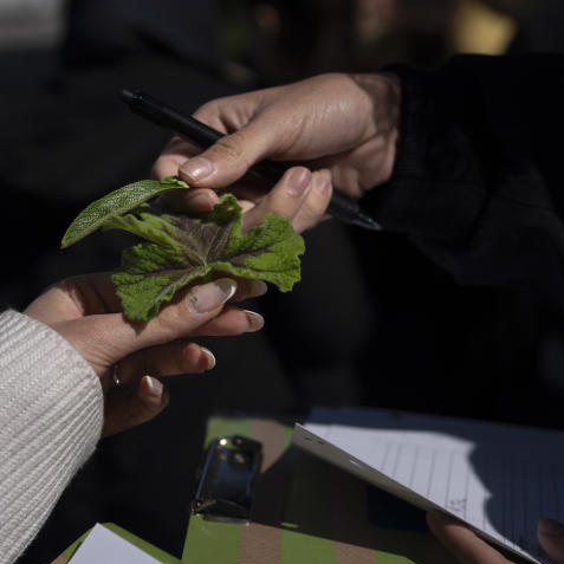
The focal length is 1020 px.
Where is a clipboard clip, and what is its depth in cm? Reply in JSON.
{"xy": [228, 479], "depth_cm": 46.7}
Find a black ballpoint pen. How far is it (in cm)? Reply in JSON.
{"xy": [211, 136], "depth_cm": 51.0}
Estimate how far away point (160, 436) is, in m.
0.705
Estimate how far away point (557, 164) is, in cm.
52.9
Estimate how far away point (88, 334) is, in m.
0.433
